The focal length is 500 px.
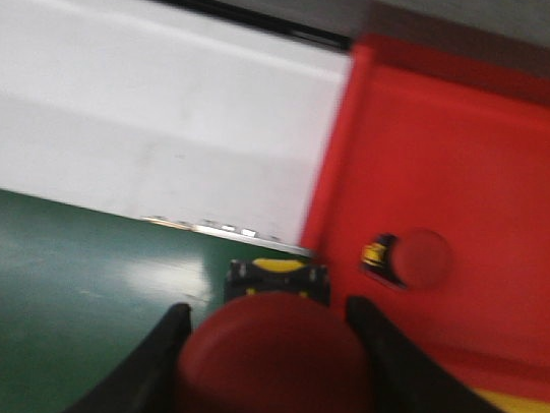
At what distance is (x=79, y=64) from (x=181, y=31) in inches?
3.31

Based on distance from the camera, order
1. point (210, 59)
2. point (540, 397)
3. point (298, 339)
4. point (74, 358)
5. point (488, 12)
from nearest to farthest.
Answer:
point (298, 339)
point (74, 358)
point (488, 12)
point (540, 397)
point (210, 59)

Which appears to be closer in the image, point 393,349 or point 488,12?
point 393,349

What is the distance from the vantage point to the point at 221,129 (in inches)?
15.43

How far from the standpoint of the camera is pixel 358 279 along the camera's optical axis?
380 mm

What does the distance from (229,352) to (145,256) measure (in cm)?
23.3

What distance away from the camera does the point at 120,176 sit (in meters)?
0.378

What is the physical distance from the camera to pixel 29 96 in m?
0.384

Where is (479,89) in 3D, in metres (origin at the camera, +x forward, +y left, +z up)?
(0.410, -0.165, 0.095)

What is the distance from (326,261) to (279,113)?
123 millimetres

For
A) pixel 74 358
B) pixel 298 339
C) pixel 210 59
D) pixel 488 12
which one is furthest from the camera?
pixel 210 59

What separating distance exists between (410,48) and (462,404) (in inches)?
13.44

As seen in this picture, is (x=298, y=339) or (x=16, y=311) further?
(x=16, y=311)

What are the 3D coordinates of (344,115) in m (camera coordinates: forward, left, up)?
(0.369, -0.051, 0.067)

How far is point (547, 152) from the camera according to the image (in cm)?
40.7

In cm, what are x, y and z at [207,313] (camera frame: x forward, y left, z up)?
(30.3, 4.1, -6.5)

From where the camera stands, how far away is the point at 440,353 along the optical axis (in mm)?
369

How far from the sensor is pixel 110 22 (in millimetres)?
400

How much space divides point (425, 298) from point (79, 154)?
0.283m

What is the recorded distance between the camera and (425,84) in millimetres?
408

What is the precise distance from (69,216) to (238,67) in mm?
180

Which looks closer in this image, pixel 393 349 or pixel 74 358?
pixel 393 349

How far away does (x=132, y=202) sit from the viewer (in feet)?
1.232
